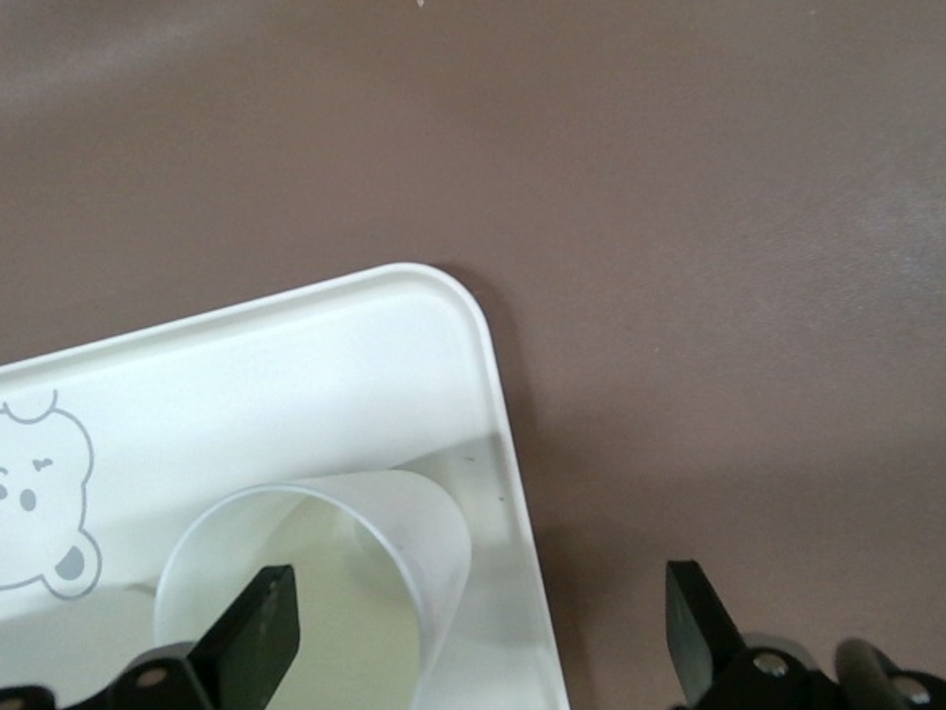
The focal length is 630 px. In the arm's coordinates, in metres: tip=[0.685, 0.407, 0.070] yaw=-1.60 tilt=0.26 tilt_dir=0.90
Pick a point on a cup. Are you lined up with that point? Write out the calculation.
Cup: pixel (405, 569)
Spot straight below the gripper: (526, 517)
Error right in the image ~ -0.019 m
Error up in the image ~ 0.001 m
Image right, in the arm's axes = (cos(yaw), sin(yaw)) = (cos(-1.60), sin(-1.60)) = (-0.029, -1.000)
Image up, in the arm's axes = (-sin(yaw), cos(yaw)) = (1.000, -0.029)
Move = error right * image right + error up * image up = -0.019 * (-0.029, -1.000) + 0.001 * (1.000, -0.029) = (0.002, 0.019) m
New position = tip + move = (0.685, 0.407) + (0.002, 0.019) = (0.687, 0.426) m
Distance to move = sqrt(0.002**2 + 0.019**2) = 0.019 m
Lined up (within 0.02 m)? 0.019 < 0.02, so yes
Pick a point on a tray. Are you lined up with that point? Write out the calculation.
Tray: pixel (365, 370)
Spot straight below the gripper: (526, 517)
Error right in the image ~ -0.064 m
Error up in the image ~ 0.053 m
Image right, in the arm's axes = (cos(yaw), sin(yaw)) = (cos(-1.60), sin(-1.60)) = (-0.029, -1.000)
Image up, in the arm's axes = (-sin(yaw), cos(yaw)) = (1.000, -0.029)
Move = error right * image right + error up * image up = -0.064 * (-0.029, -1.000) + 0.053 * (1.000, -0.029) = (0.055, 0.062) m
New position = tip + move = (0.685, 0.407) + (0.055, 0.062) = (0.740, 0.469) m
Distance to move = sqrt(0.055**2 + 0.062**2) = 0.083 m
Lined up (within 0.02 m)? 0.083 >= 0.02, so no
